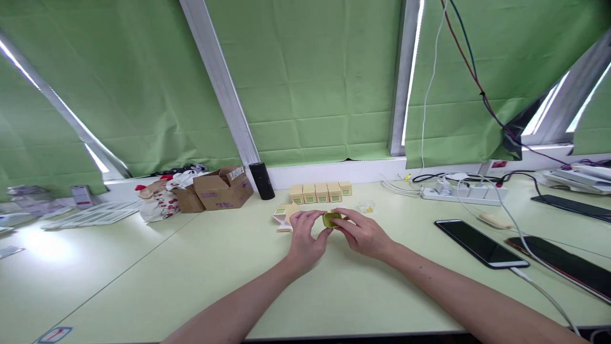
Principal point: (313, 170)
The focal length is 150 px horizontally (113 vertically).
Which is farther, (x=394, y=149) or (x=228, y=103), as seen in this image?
(x=394, y=149)

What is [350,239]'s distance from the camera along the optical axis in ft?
1.076

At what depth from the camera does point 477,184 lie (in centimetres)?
51.6

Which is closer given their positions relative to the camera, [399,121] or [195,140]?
[399,121]

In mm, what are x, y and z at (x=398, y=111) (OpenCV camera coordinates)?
(385, -358, 695)

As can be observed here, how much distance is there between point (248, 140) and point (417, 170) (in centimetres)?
86.6

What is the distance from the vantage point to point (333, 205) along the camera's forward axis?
0.589 m

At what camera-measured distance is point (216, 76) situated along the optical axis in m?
0.616

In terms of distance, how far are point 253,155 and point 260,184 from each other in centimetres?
23.0

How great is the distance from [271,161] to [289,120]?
310 millimetres

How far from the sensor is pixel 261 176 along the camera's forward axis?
66.0 cm

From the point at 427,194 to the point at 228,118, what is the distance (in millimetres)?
952

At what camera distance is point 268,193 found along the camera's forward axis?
702 mm

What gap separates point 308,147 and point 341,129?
20.9 cm

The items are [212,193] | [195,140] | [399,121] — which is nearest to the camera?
[212,193]

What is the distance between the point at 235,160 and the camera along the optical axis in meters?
0.845

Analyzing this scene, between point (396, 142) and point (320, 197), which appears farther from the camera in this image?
point (396, 142)

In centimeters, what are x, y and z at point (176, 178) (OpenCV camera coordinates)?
(-59.9, 4.9, 66.4)

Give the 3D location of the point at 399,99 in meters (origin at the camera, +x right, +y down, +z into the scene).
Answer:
(0.375, -0.412, 0.669)

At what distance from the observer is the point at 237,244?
1.463 ft

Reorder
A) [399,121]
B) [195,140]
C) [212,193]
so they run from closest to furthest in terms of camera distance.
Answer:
[212,193] → [399,121] → [195,140]

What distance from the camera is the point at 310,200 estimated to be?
634mm

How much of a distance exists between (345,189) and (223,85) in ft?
2.523
